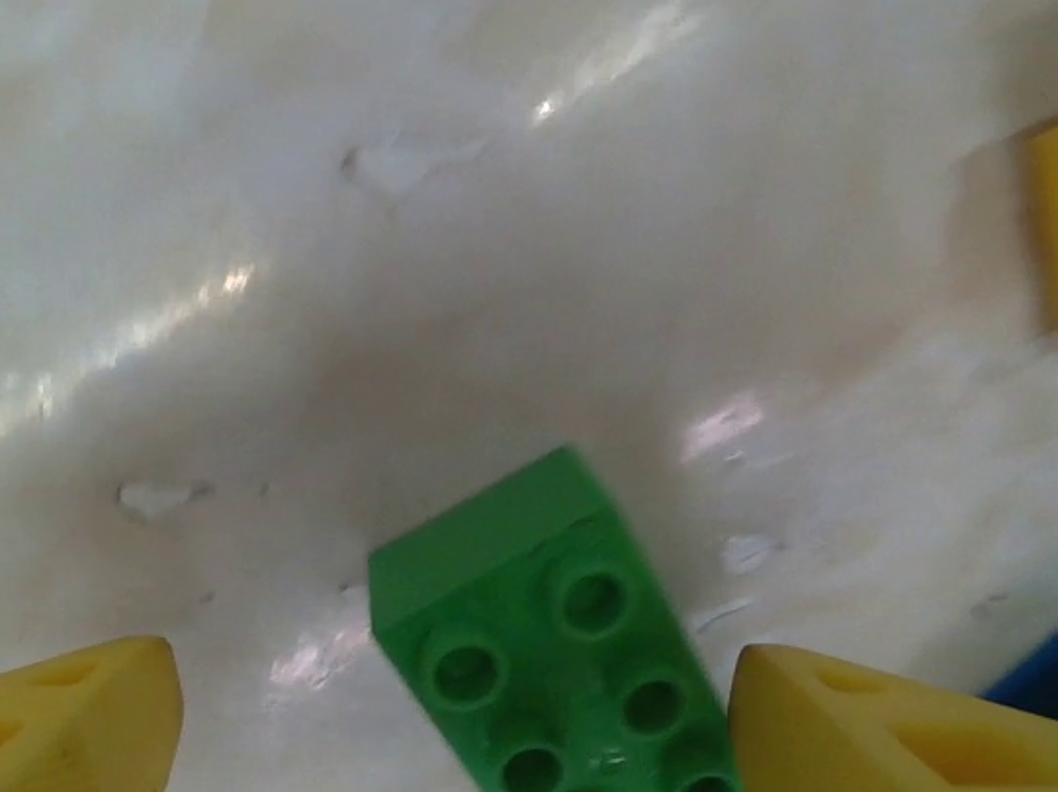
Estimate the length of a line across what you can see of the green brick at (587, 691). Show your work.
Physical size ≈ 3.0 cm
Opposite edges: (462, 761), (684, 638)
Size in the image = √((684 − 462)² + (761 − 638)²) = 254 px
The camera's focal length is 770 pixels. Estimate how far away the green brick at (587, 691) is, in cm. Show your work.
Distance = focal length × physical size / size in the image = 770 × 3.0 / 254 = 9.1 cm
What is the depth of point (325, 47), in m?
0.087
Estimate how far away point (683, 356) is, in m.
0.102
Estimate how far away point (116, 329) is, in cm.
9.3
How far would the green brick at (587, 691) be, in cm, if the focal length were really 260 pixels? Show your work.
Distance = focal length × physical size / size in the image = 260 × 3.0 / 254 = 3.1 cm
